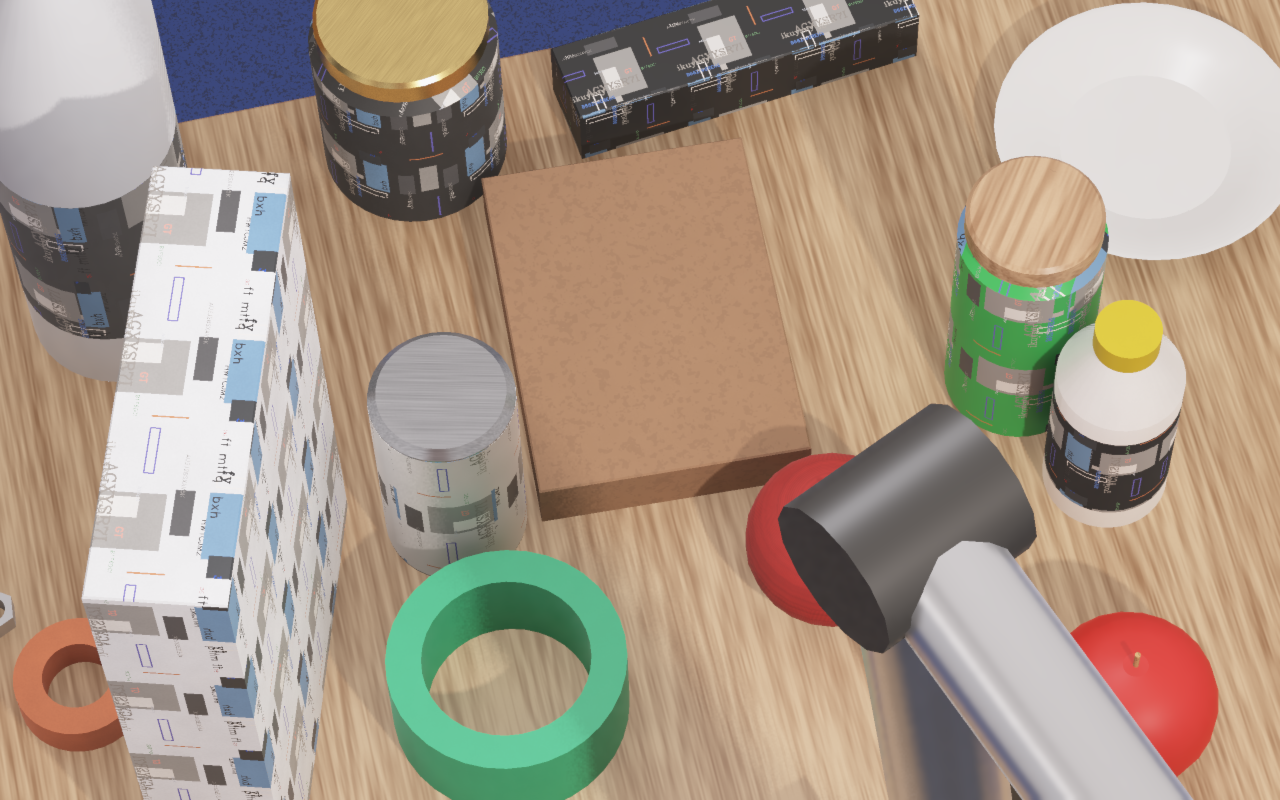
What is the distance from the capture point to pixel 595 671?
5.876 feet

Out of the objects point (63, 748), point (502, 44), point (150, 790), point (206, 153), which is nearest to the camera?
point (150, 790)

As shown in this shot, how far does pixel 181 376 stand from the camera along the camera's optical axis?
159.1 centimetres

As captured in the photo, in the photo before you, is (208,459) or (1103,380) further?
(1103,380)

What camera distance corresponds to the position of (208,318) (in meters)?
1.604

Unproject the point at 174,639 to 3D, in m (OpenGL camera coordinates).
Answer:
(-0.181, -0.093, -1.570)

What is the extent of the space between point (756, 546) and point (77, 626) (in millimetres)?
312

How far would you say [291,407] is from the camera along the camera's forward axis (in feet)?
5.522

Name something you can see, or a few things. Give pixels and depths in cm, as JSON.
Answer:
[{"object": "box", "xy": [643, 328], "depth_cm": 189.9}]

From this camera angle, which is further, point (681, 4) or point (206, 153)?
point (681, 4)

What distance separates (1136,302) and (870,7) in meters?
0.269

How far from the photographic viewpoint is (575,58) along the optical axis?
1.966m

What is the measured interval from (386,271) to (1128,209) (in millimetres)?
361

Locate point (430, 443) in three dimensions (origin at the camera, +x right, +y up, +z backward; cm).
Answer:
(-9.2, -1.9, -176.5)

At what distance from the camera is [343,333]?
6.349 feet

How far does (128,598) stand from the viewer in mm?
1543

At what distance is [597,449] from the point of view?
1.867m

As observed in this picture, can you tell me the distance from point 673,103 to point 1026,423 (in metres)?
0.241
